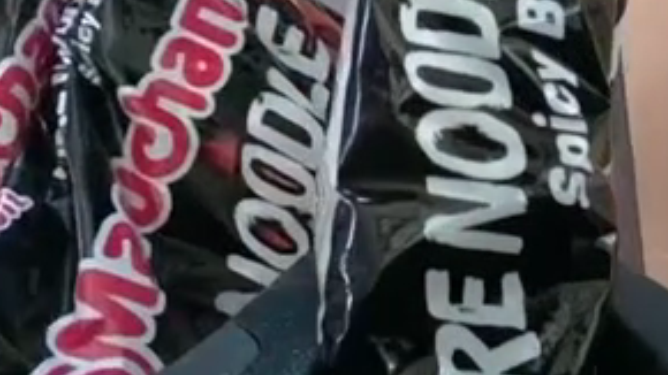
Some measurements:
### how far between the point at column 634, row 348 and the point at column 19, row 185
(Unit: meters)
About 0.104 meters.

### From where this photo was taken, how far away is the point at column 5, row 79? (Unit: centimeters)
About 13.6 centimeters.

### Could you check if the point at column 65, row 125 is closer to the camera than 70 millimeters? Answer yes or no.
No.

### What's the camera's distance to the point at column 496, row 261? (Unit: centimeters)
About 6.7 centimeters.

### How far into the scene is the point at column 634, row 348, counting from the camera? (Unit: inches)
About 2.8 inches.

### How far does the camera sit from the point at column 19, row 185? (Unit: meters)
About 0.132 meters.

